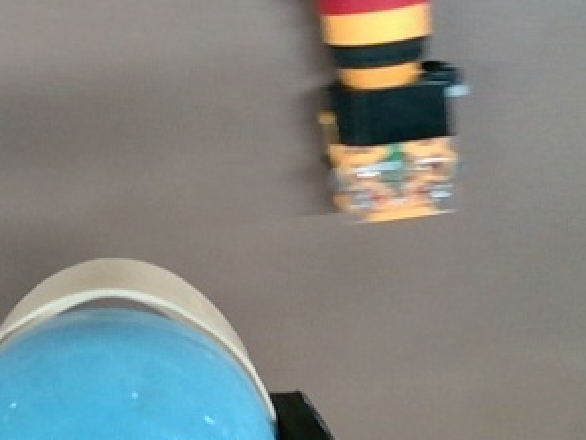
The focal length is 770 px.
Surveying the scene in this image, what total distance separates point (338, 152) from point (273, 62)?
3.9cm

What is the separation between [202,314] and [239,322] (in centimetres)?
12.3

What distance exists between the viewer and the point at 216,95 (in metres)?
0.248

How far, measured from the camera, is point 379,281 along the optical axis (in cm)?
27.0

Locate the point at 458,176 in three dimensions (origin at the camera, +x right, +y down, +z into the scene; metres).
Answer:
(0.053, -0.015, 0.263)

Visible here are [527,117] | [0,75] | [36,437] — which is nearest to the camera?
[36,437]

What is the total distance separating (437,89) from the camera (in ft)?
0.745

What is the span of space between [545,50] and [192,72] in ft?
0.370

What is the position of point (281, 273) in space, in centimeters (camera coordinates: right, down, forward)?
(-0.5, 1.8, 26.6)

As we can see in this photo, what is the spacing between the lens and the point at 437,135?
23.0 cm

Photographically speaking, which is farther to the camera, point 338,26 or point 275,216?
point 275,216

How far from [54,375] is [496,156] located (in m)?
0.183

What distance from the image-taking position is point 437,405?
28.4cm

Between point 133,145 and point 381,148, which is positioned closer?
point 381,148

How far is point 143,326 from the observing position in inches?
5.06

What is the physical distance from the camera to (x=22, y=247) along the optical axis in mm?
256

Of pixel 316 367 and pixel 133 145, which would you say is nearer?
pixel 133 145

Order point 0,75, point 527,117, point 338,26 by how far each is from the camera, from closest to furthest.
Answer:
1. point 338,26
2. point 0,75
3. point 527,117

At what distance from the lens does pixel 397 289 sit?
0.891ft

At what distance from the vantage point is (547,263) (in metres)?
0.274

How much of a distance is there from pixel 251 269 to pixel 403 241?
0.169ft

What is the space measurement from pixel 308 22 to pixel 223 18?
2.7cm

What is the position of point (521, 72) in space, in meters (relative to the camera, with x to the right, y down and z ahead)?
(0.072, -0.048, 0.256)
